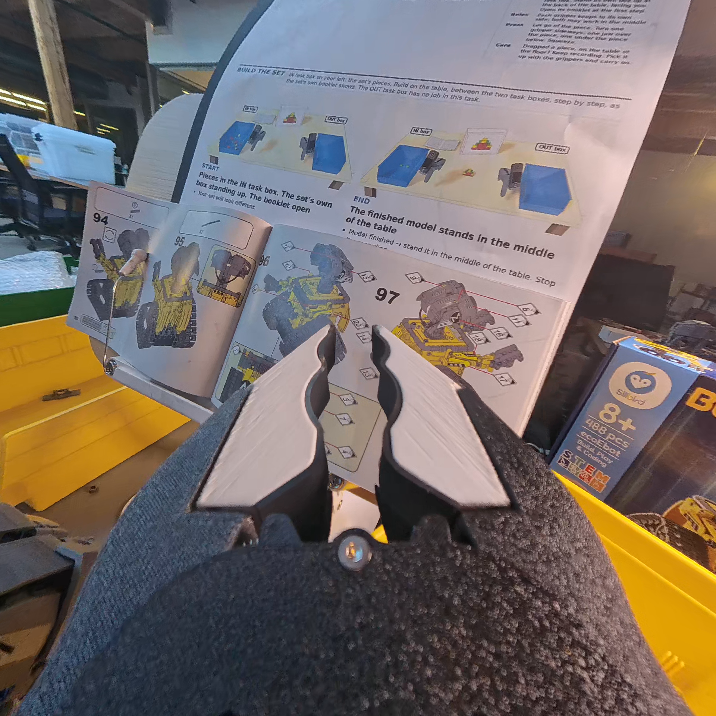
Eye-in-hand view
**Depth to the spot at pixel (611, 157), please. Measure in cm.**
The camera is 15.0 cm from the spot at pixel (611, 157).

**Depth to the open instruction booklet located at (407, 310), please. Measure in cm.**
The camera is 16.6 cm from the open instruction booklet located at (407, 310).

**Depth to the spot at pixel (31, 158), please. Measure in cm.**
The camera is 310.9 cm from the spot at pixel (31, 158).

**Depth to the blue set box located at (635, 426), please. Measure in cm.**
The camera is 29.6 cm from the blue set box located at (635, 426).

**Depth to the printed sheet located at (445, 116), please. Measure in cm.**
The camera is 17.9 cm from the printed sheet located at (445, 116).

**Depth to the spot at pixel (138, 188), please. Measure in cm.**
The camera is 25.2 cm from the spot at pixel (138, 188).

